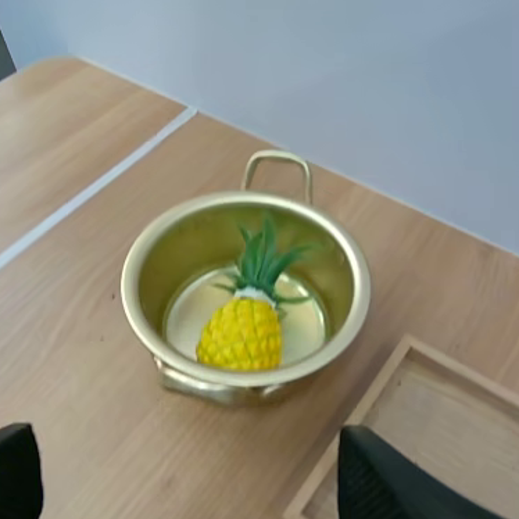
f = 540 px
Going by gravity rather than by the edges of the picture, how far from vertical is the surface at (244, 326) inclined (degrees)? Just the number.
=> 83
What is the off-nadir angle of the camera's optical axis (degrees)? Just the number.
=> 41
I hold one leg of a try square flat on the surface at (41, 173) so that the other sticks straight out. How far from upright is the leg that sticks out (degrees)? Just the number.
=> 0
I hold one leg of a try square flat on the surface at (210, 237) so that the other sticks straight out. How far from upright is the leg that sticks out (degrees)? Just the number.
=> 77
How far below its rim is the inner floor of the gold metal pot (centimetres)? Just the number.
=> 6.9
